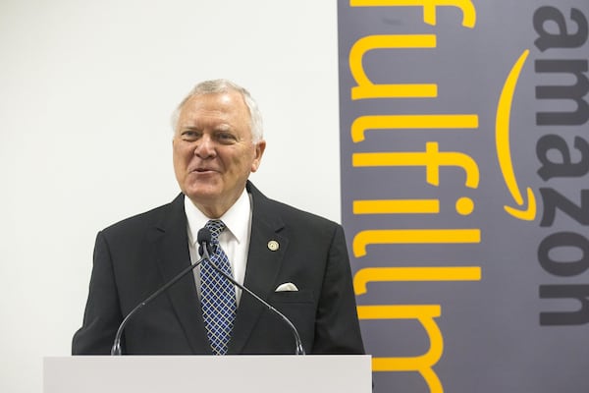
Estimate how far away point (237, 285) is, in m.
4.064
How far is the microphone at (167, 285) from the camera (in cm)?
406.5
